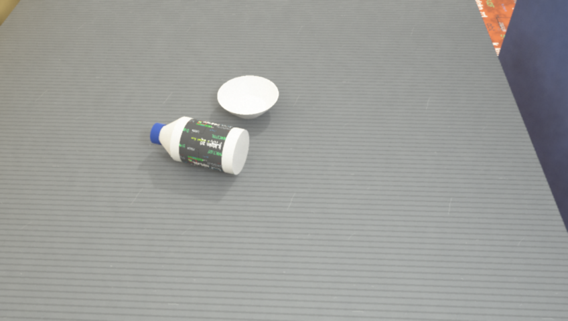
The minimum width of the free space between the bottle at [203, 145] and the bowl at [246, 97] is 4 centimetres.
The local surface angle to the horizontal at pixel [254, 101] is 0°.
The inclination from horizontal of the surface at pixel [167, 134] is 49°.
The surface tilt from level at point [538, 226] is 0°.
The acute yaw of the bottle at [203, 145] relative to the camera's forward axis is 71°.
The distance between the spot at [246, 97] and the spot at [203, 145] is 17 centimetres.
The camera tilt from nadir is 44°.
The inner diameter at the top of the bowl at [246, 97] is 9 centimetres.
